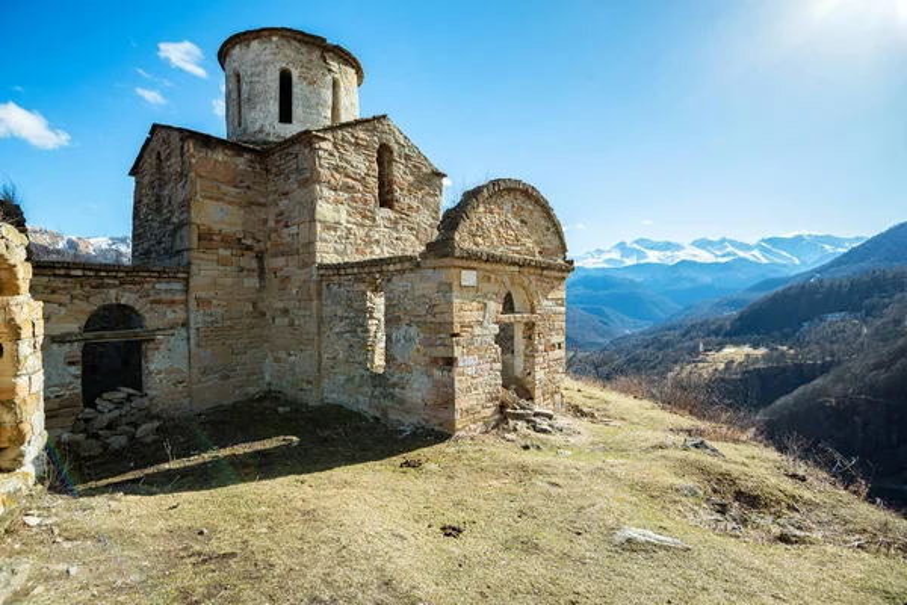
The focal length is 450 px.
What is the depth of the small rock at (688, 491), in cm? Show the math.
Edges: (674, 489), (702, 492)
True size ≈ 38.2 cm
Size in pixels = √((702 − 674)² + (492 − 489)²) = 28 px
Distance = focal length × true size / size in pixels = 450 × 38.2 / 28 = 613.9 cm
